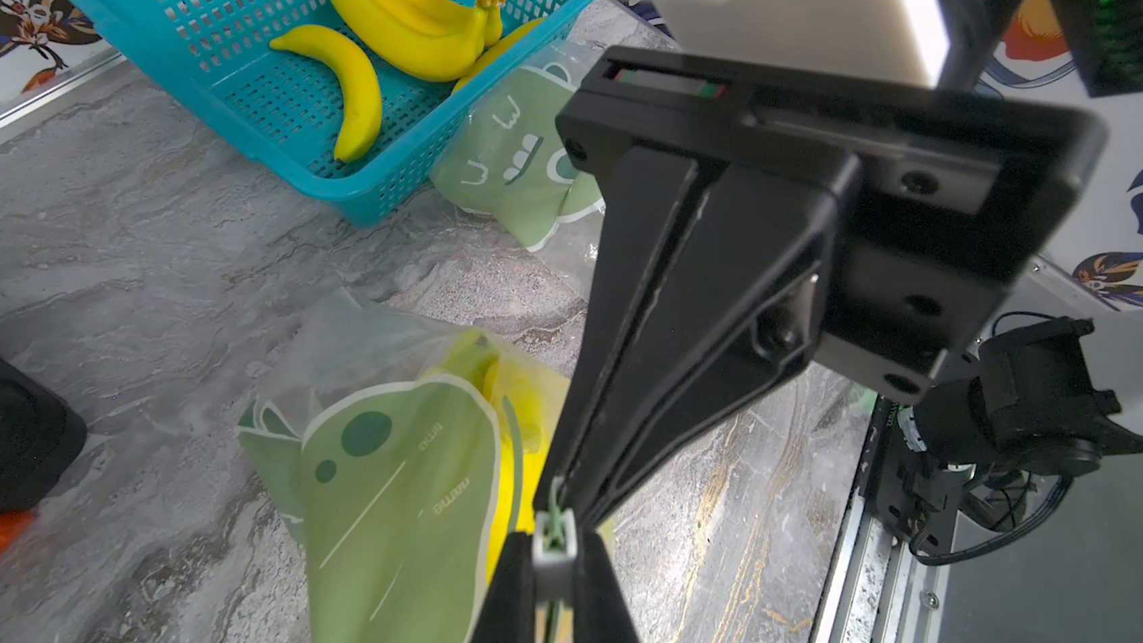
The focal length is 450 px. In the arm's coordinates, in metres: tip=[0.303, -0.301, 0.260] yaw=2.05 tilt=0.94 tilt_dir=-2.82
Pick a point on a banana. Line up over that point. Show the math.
Banana: pixel (434, 59)
Spot straight below the gripper: (558, 559)
Offset right in the picture ≈ -0.074 m
Offset up in the picture ≈ 0.376 m
Picture right, in the arm's axes = (cos(yaw), sin(yaw)) = (cos(2.05), sin(2.05)) = (-0.461, 0.887)
Picture up, in the arm's axes = (-sin(yaw), cos(yaw)) = (-0.887, -0.461)
Move = offset right × picture right + offset up × picture up = -0.074 × (-0.461, 0.887) + 0.376 × (-0.887, -0.461) = (-0.299, -0.239) m
Target = tip + move = (0.303, -0.301) + (-0.299, -0.239) = (0.004, -0.540) m
Distance to move = √((-0.299)² + (-0.239)²) = 0.383 m
Lined up already (within 0.02 m)? 0.383 ≥ 0.02, so no
